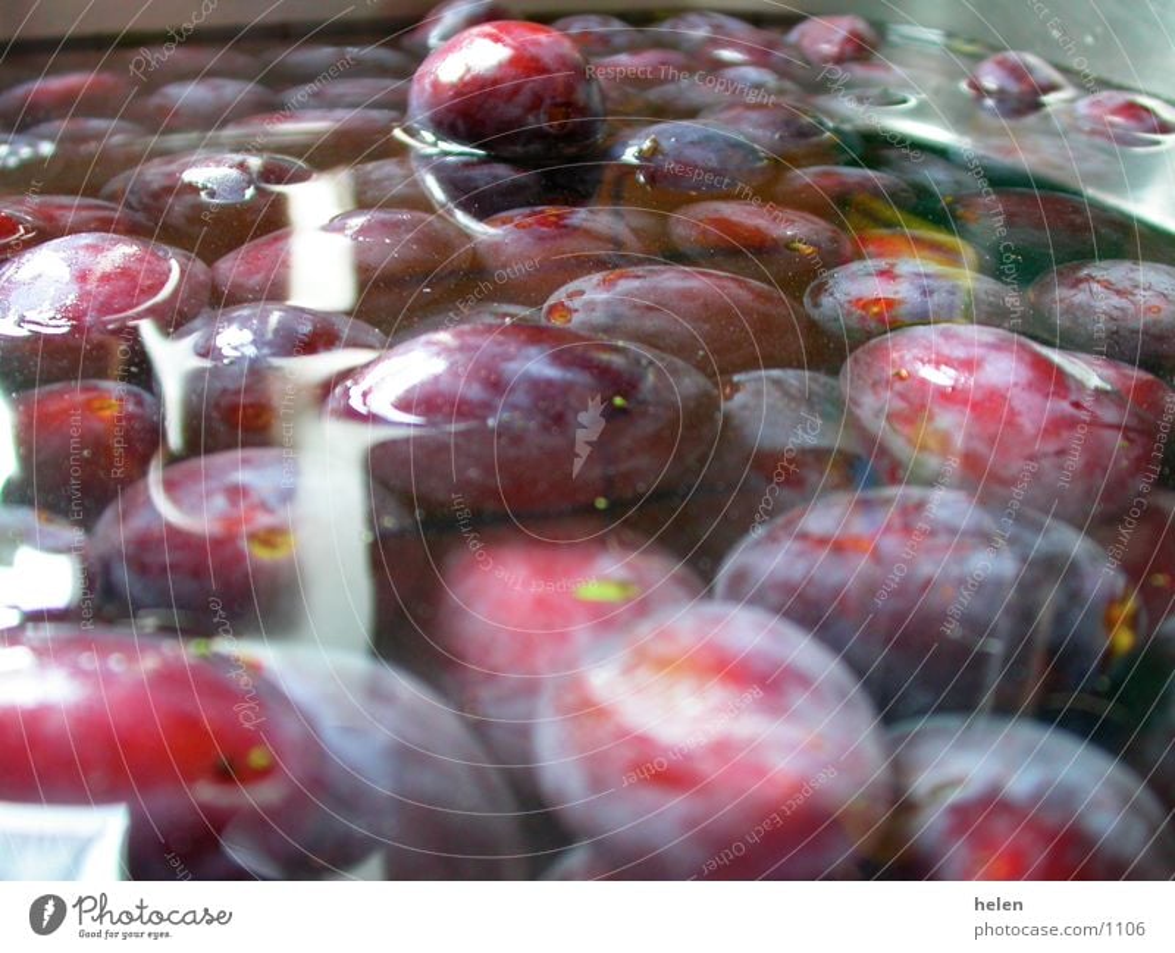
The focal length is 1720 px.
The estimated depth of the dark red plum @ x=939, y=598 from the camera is 18.5 cm.
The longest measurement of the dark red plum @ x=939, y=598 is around 4.5 cm.
